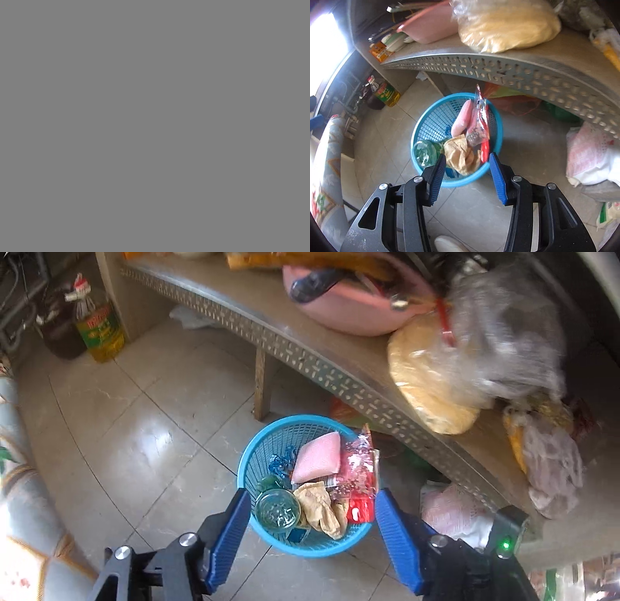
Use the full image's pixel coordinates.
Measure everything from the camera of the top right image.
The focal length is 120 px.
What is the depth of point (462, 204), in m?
0.390
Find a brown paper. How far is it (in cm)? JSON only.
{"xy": [459, 153], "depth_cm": 26.7}
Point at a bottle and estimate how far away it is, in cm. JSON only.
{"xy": [424, 151], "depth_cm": 27.7}
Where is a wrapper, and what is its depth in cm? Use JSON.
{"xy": [481, 120], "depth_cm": 24.8}
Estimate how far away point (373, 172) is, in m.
0.640
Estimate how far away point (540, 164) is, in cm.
36.0
